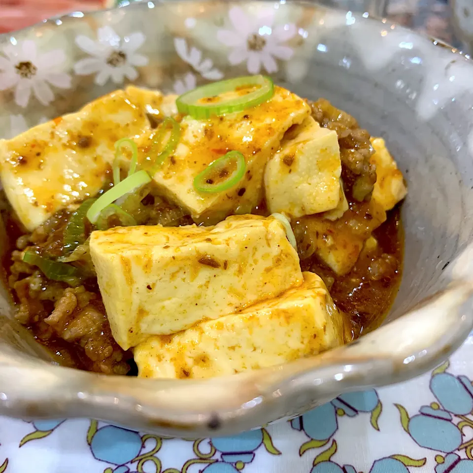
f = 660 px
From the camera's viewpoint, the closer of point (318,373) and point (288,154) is point (318,373).
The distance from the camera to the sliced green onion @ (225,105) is 12 cm.
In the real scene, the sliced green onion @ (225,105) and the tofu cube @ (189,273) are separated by 4 cm, point to point.
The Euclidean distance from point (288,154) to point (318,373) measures 5 cm.
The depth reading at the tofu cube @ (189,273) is 11 cm.
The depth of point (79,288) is 12 cm.
